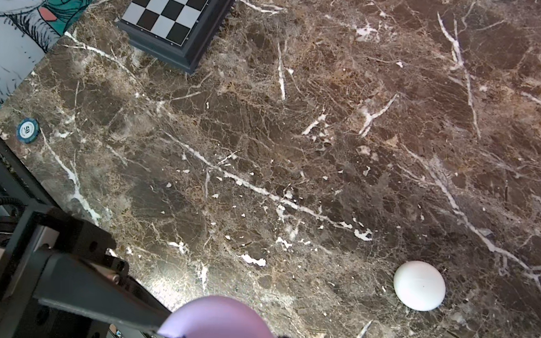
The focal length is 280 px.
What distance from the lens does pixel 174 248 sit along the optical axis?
1.147ft

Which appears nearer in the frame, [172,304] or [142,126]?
[172,304]

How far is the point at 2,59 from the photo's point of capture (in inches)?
16.36

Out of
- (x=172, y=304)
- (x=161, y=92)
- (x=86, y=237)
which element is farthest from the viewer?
(x=161, y=92)

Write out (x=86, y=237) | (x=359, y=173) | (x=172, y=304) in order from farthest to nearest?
(x=359, y=173), (x=172, y=304), (x=86, y=237)

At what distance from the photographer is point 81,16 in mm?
447

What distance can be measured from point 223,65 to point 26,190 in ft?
1.153

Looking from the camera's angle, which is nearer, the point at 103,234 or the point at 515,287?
the point at 103,234

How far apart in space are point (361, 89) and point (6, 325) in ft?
1.366

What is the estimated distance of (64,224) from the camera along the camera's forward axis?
13.1cm

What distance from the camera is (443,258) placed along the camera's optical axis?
0.349 meters

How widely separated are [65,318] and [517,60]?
0.538 meters

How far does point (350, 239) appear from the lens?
35.4 cm

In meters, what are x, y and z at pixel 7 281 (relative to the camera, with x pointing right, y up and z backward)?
(-0.122, -0.048, -0.107)

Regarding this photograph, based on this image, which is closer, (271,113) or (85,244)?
(85,244)

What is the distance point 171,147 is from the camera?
38.6 centimetres

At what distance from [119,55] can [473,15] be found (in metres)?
0.508

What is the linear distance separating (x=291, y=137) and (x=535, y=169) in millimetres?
282

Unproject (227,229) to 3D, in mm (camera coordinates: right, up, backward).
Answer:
(-59, -75, -356)

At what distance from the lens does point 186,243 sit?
351mm

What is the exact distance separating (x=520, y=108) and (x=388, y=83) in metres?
0.152

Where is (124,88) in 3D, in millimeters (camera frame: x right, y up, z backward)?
(-230, 118, -412)

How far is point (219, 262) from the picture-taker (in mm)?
346
